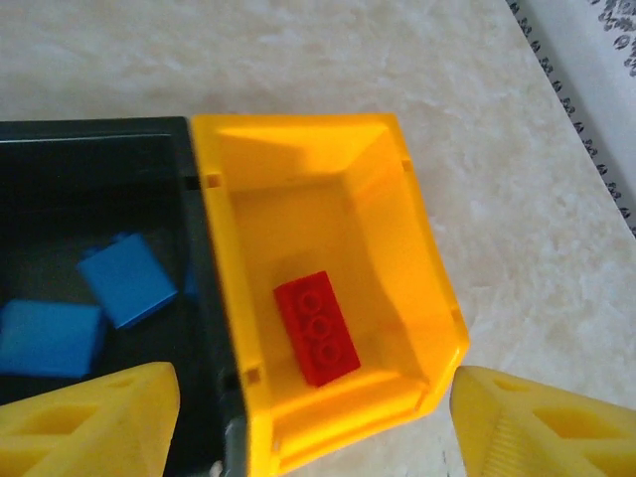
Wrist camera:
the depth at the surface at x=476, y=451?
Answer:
8.1 cm
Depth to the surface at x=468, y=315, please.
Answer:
30.9 cm
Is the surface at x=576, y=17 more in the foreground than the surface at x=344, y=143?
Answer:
no
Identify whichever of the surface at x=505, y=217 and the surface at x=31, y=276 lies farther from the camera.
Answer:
the surface at x=505, y=217
